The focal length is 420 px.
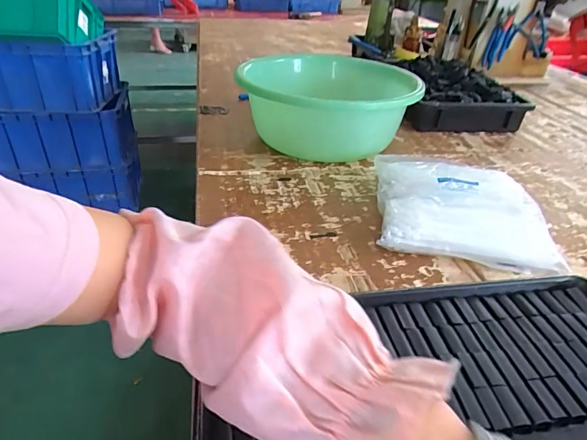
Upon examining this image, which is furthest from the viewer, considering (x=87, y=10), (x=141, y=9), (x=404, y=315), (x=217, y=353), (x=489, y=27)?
(x=141, y=9)

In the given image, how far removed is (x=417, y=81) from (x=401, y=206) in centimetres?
30.3

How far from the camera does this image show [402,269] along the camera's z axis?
0.474 metres

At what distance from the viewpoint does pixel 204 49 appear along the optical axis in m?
1.450

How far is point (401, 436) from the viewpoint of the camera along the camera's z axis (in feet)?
0.614

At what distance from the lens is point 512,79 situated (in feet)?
4.059

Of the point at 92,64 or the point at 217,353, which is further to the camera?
the point at 92,64

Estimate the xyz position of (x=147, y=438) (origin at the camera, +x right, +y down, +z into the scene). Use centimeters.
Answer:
(-36.5, 54.6, 105.2)

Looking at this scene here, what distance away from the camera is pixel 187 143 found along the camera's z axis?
2.536m

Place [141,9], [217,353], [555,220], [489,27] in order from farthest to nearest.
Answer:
1. [141,9]
2. [489,27]
3. [555,220]
4. [217,353]

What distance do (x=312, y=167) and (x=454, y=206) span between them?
25.0cm

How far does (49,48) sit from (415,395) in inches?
66.87

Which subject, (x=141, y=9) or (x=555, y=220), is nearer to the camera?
(x=555, y=220)

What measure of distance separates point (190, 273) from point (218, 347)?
4.6 centimetres

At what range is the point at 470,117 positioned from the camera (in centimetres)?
85.3

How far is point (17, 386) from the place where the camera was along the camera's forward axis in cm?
116.9

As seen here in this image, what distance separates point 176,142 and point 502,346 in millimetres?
2389

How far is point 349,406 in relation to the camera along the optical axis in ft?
0.689

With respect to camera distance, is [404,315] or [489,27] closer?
[404,315]

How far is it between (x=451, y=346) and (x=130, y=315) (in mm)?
262

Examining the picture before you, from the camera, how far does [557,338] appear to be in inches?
14.61

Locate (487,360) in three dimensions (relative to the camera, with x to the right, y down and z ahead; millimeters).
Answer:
(159, 115, 346)

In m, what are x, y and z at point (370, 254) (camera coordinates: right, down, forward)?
(0.091, 0.040, 0.496)
